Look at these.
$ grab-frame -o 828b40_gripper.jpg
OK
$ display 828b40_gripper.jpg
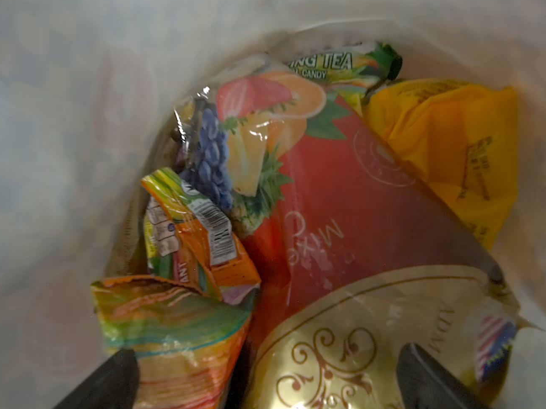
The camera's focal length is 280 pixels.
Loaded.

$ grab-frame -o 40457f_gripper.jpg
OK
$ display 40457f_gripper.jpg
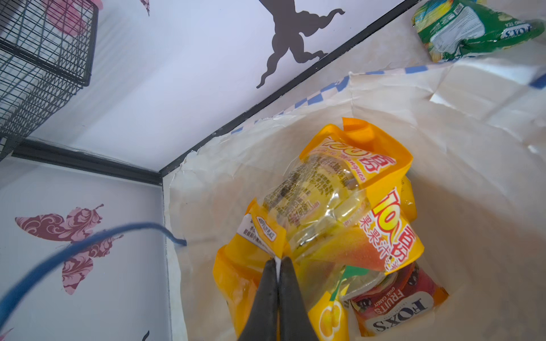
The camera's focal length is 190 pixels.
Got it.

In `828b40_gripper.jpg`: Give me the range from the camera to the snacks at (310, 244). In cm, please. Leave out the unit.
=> 11.7
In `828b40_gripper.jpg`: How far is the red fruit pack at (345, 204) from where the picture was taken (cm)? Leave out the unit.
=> 12.1
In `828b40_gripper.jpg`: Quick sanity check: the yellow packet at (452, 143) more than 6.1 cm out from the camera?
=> Yes
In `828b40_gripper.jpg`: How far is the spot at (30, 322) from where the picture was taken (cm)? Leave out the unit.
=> 12.6
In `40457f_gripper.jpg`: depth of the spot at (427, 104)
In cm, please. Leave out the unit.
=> 15.5
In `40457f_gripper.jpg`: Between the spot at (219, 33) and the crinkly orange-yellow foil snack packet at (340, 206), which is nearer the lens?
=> crinkly orange-yellow foil snack packet at (340, 206)
